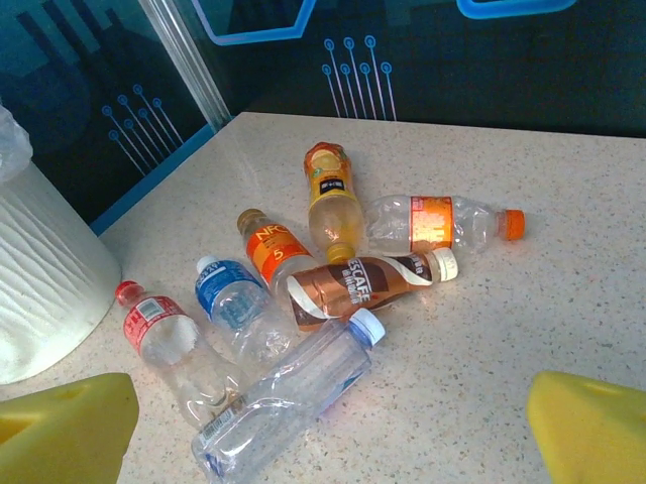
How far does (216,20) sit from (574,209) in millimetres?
649

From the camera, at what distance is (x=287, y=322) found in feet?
1.233

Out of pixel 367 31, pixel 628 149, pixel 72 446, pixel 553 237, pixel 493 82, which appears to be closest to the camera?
pixel 72 446

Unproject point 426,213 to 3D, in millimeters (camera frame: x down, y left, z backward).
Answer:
(-33, -101, -393)

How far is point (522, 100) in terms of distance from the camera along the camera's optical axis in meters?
0.503

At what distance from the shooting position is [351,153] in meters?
0.604

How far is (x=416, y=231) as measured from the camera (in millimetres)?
393

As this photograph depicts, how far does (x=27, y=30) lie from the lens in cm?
59.3

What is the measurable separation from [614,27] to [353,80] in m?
0.338

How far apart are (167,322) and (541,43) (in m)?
0.512

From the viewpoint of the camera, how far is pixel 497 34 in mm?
466

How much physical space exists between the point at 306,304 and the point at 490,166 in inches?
11.93

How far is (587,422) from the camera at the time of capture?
0.243ft

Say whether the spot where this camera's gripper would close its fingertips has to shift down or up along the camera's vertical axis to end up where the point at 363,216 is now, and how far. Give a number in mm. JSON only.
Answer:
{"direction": "up", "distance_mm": 68}

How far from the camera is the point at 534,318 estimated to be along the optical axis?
34.4cm

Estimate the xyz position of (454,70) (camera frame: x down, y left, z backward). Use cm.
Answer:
(-23.5, -17.4, -52.4)

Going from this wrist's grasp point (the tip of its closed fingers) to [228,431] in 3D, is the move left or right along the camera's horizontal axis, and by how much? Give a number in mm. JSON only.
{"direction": "left", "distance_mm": 75}

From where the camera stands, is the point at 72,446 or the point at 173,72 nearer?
the point at 72,446

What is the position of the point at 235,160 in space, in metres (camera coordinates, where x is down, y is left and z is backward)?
(-0.151, 0.157, -0.698)

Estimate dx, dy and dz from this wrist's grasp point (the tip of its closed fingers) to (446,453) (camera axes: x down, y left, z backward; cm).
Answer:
(12.1, -9.0, -20.0)

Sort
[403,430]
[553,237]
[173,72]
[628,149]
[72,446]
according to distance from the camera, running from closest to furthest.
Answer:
1. [72,446]
2. [403,430]
3. [553,237]
4. [628,149]
5. [173,72]

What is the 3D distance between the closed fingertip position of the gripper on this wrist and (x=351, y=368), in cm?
24.3

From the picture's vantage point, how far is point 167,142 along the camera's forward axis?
2.655 ft

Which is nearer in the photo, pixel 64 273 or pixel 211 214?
pixel 64 273

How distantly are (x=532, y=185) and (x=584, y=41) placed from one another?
0.160 meters

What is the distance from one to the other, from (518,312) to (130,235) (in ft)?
1.867

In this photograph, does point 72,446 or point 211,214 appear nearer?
point 72,446
